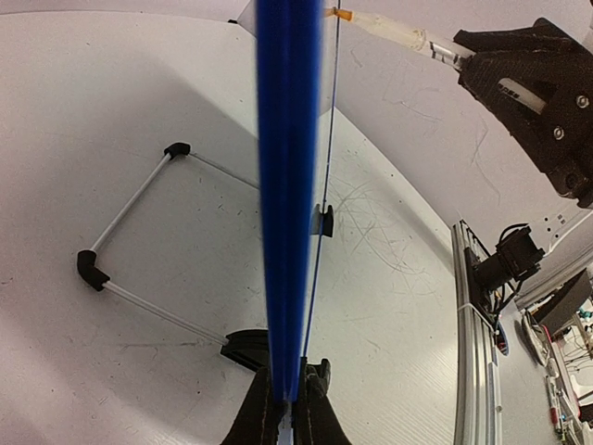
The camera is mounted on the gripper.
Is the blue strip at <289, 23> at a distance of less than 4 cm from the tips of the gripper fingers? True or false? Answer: False.
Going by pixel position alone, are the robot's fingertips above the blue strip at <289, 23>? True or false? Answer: False.
